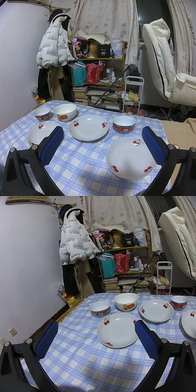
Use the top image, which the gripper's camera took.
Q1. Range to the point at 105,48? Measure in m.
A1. about 1.002m

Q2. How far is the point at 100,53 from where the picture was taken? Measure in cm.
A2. about 103.8cm

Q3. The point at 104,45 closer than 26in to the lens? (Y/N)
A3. N

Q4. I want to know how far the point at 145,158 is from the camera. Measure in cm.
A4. about 25.5cm

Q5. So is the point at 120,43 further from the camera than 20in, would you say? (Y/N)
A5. Y

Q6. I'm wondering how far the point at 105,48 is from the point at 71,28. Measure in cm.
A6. about 73.1cm

